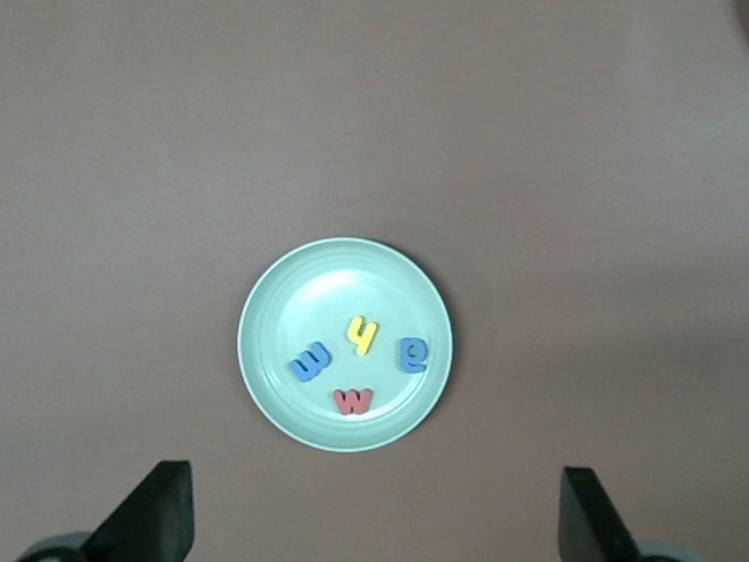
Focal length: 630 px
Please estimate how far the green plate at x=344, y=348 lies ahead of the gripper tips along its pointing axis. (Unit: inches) about 17.0 in
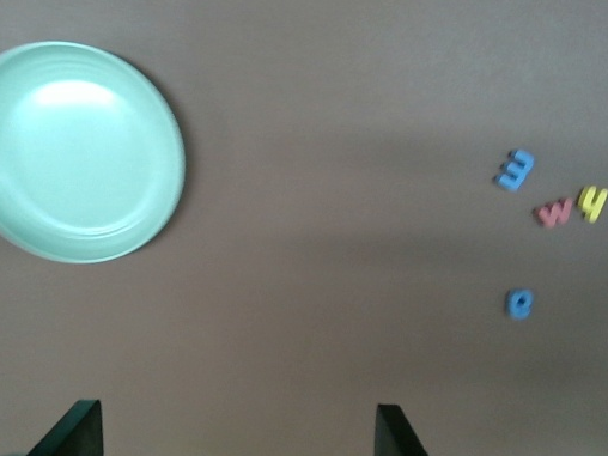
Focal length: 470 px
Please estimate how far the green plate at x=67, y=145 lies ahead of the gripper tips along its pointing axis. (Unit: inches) about 11.2 in
